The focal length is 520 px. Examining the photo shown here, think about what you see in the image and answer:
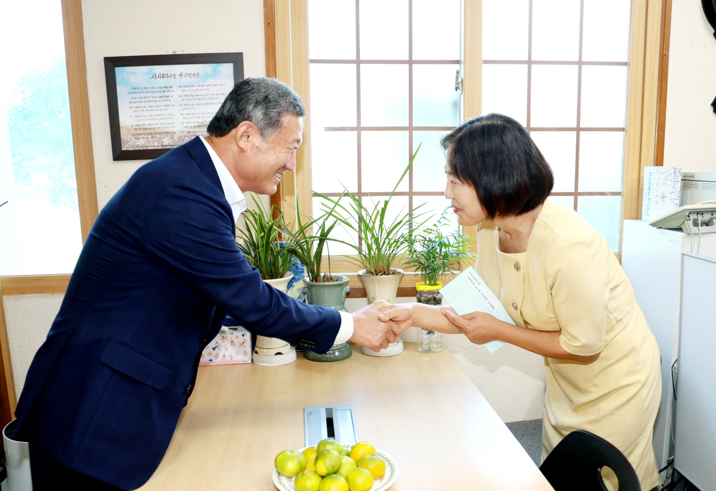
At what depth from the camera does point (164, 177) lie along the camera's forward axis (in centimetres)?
121

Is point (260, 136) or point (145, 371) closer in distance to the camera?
point (145, 371)

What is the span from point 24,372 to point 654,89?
3.39 m

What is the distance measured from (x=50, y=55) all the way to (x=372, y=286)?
187cm

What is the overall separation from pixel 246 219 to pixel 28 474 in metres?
1.25

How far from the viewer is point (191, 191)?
3.97 feet

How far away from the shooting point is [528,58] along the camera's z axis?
2654 millimetres

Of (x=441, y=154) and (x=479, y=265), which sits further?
(x=441, y=154)

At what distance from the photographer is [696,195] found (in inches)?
96.2

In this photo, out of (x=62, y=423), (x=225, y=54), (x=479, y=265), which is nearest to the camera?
(x=62, y=423)

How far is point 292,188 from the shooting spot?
249 cm

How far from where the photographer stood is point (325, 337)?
148 centimetres

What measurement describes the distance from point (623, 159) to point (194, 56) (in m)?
2.19

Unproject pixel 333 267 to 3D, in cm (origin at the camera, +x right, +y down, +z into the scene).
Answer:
(-12, 11, 260)

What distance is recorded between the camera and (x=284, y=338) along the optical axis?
141 centimetres

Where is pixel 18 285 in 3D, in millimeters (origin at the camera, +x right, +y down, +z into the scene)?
(-1591, 189, 2420)

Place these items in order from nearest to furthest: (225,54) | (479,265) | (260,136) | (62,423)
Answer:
(62,423) < (260,136) < (479,265) < (225,54)

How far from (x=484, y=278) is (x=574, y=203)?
1.28 m

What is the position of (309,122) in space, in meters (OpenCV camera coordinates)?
(-0.24, -0.61, 2.58)

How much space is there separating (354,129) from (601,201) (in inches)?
54.2

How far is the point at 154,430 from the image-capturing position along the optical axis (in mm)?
1211

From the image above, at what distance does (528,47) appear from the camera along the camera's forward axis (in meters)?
2.64

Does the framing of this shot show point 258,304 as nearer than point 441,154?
Yes
